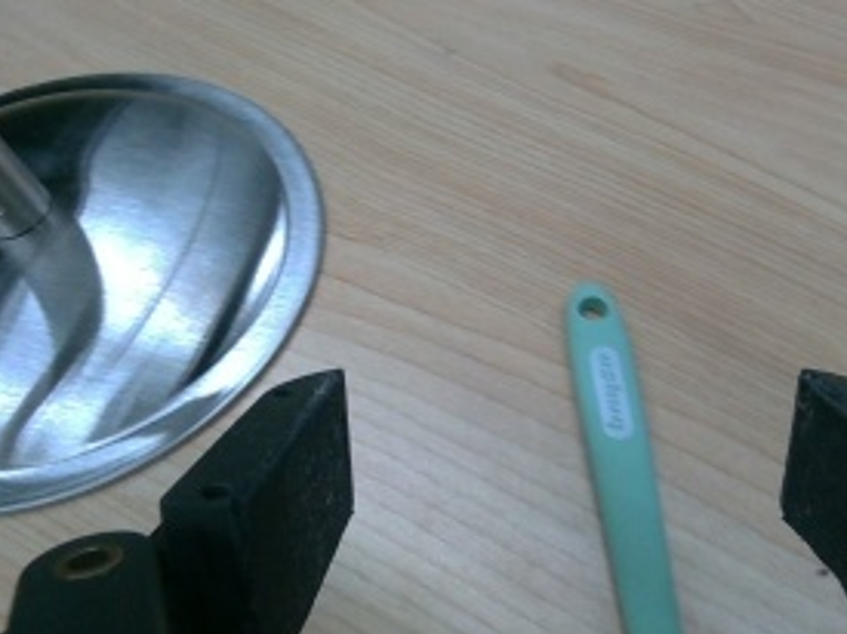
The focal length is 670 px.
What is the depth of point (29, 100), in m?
0.21
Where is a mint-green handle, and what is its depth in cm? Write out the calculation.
Position in the image: (626, 490)
Opposite edges: (602, 517), (660, 507)
Size in pixels = √((660 − 602)² + (517 − 507)²) = 59 px
Actual size ≈ 1.3 cm
Distance = focal length × actual size ÷ size in pixels = 670 × 1.3 ÷ 59 = 14.8 cm
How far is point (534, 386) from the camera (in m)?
0.17
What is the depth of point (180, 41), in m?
0.23
